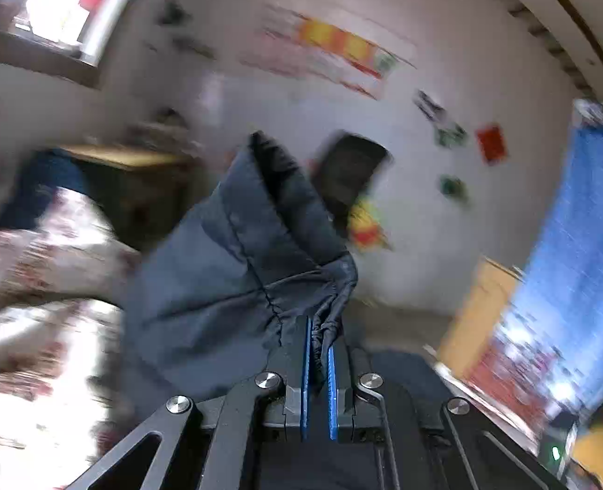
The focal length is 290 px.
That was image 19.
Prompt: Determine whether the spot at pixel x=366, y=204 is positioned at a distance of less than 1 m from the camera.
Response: no

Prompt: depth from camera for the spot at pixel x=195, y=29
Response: 1.32 m

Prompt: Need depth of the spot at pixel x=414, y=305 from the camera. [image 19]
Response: 2.26 m

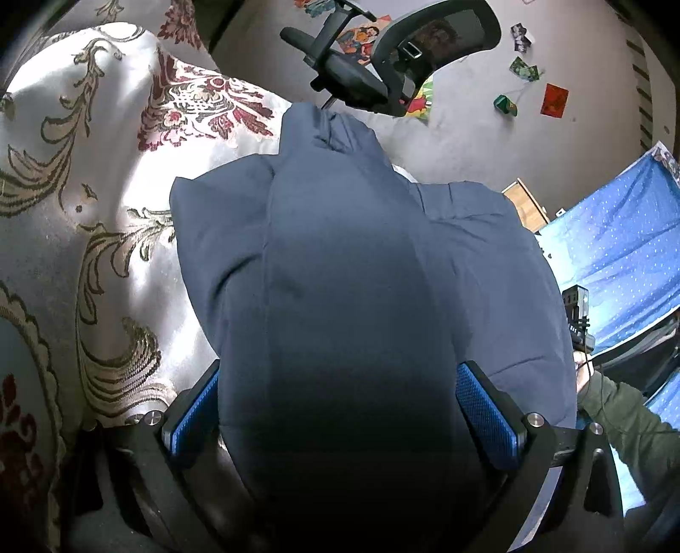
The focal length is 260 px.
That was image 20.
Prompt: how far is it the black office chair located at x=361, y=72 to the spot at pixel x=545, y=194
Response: 2.76 m

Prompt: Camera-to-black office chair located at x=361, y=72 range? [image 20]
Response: 0.60 m

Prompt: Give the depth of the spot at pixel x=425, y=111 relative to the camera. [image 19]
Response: 1.74 m

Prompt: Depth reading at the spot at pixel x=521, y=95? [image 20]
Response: 1.22 m

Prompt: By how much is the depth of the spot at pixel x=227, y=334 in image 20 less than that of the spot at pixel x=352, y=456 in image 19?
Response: 0.22 m

